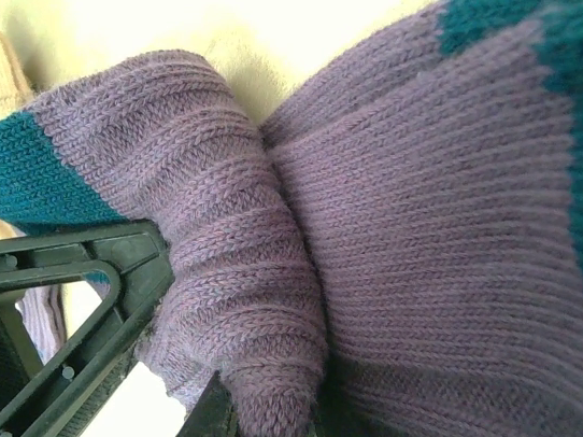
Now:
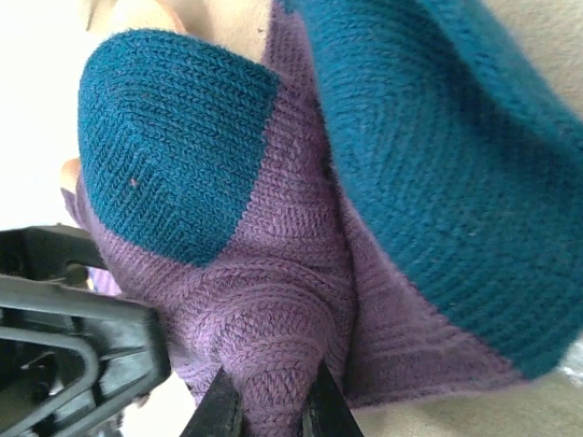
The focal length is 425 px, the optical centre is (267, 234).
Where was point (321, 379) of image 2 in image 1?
on the gripper
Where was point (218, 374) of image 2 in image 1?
on the gripper
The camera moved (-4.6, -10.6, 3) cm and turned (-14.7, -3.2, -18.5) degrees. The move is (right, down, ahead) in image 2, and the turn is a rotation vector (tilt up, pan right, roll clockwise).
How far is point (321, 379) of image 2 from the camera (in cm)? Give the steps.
Same point in image 1: it moves with the camera, so can't triangulate
Depth by eye: about 7.8 cm
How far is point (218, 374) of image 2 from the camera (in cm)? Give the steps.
Same point in image 1: it moves with the camera, so can't triangulate
Depth by eye: about 8.0 cm
